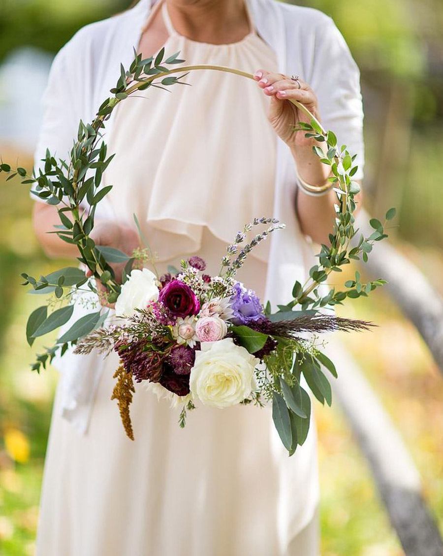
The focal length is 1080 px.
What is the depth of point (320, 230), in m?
1.818
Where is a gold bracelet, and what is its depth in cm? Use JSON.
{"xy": [314, 188], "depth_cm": 173.5}
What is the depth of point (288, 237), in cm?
180.1
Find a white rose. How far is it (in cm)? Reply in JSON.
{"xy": [222, 373], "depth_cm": 147.7}
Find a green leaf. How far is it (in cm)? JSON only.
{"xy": [282, 420], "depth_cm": 154.0}
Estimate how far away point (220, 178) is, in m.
1.809
